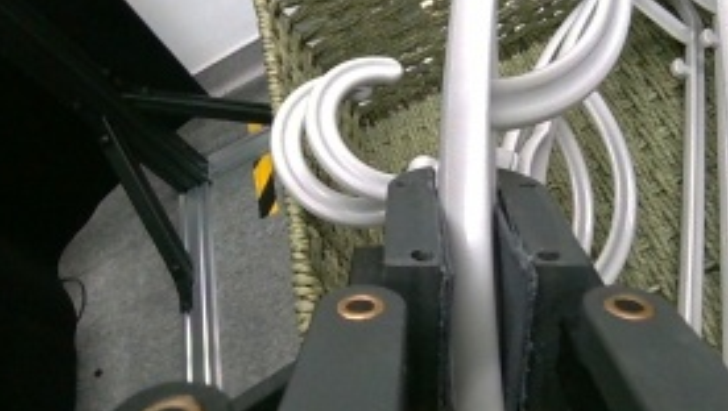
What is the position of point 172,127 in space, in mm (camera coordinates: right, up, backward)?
(-448, 185, -1381)

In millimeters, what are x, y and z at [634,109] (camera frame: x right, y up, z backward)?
(146, 52, -297)

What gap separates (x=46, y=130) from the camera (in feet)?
4.004

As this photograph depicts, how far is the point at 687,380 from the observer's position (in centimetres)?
5.9

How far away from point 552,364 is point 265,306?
1094 millimetres

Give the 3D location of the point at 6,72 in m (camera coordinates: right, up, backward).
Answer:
(-0.666, 0.251, -1.106)

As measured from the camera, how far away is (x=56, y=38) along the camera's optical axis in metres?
1.058

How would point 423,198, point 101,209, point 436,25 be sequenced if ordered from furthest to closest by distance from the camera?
point 101,209 > point 436,25 > point 423,198

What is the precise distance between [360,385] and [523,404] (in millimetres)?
35

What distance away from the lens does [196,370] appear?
44.53 inches

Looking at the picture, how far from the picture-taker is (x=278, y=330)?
1098 millimetres

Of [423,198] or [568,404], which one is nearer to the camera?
[568,404]

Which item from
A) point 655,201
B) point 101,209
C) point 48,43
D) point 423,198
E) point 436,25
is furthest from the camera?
point 101,209

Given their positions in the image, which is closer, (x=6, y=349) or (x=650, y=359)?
(x=650, y=359)

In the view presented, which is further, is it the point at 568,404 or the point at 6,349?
the point at 6,349

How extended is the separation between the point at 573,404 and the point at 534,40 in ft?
1.015

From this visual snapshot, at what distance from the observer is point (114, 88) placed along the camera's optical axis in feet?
3.835

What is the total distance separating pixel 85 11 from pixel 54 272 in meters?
0.551

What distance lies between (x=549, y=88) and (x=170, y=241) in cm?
118.6

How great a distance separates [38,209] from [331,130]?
4.088ft

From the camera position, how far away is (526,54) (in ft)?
1.141

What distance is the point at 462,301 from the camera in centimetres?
9.0

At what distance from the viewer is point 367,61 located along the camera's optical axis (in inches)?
8.57
